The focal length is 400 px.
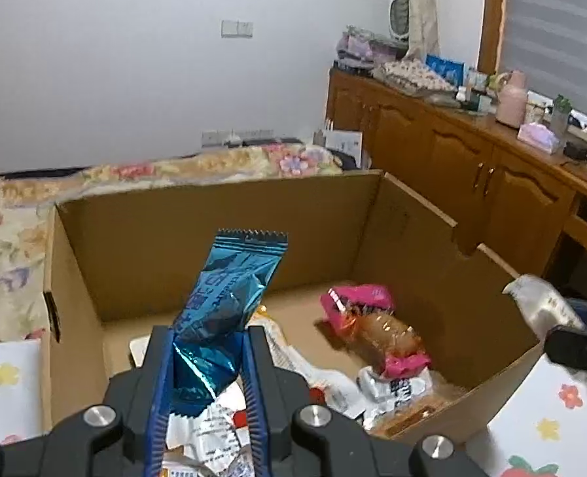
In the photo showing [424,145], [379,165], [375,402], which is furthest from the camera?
[379,165]

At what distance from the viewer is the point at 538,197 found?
48.54 inches

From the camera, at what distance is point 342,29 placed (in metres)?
2.113

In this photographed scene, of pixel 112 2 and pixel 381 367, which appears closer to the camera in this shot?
pixel 381 367

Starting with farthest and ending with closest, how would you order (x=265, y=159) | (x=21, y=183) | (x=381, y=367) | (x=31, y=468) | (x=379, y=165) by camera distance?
1. (x=379, y=165)
2. (x=265, y=159)
3. (x=21, y=183)
4. (x=381, y=367)
5. (x=31, y=468)

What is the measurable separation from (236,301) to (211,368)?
0.071 ft

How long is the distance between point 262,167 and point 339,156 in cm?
34.1

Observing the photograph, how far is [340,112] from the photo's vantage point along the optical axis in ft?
7.275

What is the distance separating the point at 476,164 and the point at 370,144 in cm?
69.2

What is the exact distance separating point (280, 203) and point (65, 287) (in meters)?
0.195

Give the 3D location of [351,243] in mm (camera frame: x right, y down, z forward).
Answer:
(61, 5, 419)

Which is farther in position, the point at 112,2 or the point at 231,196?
the point at 112,2

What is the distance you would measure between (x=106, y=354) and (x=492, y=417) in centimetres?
32.4

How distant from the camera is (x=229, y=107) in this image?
81.41 inches

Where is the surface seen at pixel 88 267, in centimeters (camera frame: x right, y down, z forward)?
(-16.4, 2.4, 29.4)

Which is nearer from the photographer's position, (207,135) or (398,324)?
(398,324)

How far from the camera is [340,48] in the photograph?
2.127m

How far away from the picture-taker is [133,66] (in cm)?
170.3

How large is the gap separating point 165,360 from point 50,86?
1.958 meters

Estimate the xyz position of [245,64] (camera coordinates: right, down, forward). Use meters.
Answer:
(-0.226, -0.916, 1.972)

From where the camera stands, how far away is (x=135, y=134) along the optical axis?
1.891m

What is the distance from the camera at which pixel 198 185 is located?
0.308m

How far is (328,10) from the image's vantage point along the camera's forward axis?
6.586 feet
